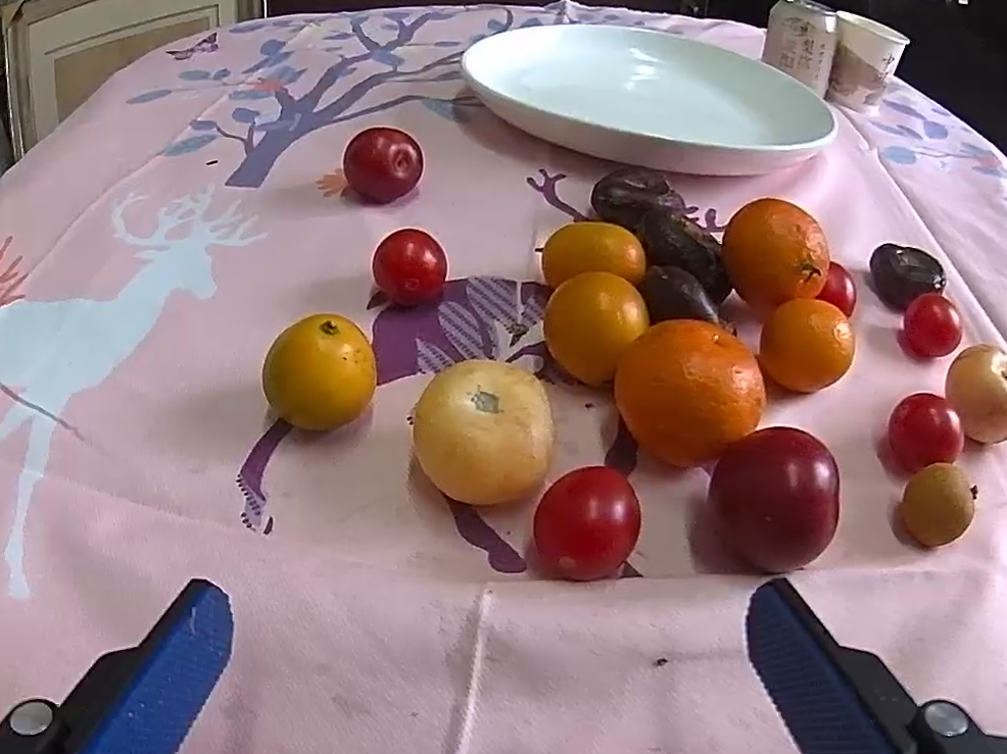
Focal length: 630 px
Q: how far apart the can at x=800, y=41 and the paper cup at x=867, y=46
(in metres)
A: About 0.065m
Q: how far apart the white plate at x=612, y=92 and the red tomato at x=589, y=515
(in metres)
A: About 0.362m
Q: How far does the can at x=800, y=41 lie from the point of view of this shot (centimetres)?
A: About 41.4cm
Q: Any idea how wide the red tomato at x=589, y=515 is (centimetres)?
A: About 2.8cm
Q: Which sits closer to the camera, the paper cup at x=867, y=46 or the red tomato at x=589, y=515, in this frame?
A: The red tomato
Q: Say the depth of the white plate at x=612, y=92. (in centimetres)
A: About 40.5cm
